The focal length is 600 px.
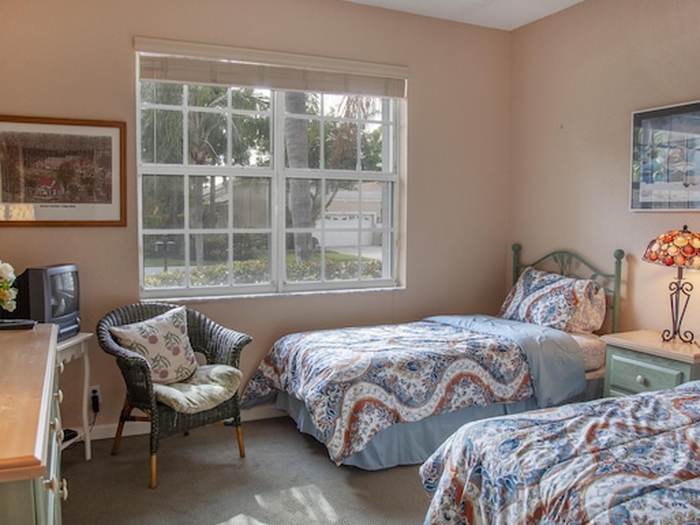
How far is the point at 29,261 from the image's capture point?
3355mm

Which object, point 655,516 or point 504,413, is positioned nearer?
point 655,516

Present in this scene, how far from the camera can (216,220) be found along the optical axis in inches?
156

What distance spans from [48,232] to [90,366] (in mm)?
830

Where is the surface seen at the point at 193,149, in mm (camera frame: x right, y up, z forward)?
(-1020, 735, 3863)

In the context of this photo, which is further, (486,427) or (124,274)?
(124,274)

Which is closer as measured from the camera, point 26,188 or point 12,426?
point 12,426

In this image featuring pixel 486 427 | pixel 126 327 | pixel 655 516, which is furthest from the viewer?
pixel 126 327

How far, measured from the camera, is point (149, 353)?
3.21m

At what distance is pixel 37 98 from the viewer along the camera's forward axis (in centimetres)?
335

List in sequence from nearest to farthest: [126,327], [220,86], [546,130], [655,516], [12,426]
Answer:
[12,426]
[655,516]
[126,327]
[220,86]
[546,130]

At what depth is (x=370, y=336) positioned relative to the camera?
3.77 metres

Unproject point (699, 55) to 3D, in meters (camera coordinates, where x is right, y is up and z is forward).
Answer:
(1.98, 1.18, 3.52)

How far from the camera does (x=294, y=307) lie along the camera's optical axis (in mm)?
4100

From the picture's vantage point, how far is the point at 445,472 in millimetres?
2094

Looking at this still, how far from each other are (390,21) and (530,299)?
2.21m

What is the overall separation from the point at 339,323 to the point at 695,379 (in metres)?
2.16

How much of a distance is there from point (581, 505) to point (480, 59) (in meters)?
3.83

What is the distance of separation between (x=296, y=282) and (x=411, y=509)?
6.12 ft

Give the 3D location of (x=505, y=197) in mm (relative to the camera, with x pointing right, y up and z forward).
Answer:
(1251, 528, 4914)

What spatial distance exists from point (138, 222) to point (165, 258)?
31 centimetres

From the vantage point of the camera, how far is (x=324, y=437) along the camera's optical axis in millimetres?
3075

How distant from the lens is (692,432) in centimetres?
208
